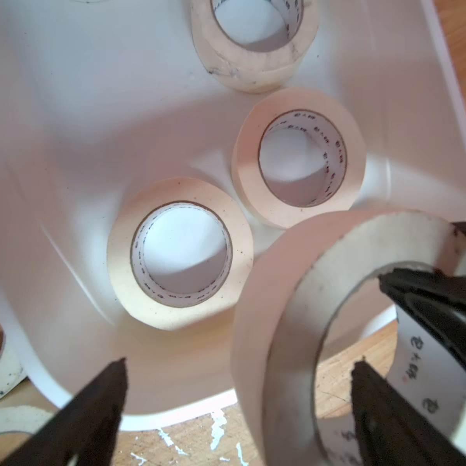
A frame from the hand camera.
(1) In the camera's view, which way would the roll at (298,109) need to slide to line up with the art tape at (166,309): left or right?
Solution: left
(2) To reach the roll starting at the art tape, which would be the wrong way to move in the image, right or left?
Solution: left
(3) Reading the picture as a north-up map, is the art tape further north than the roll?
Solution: no
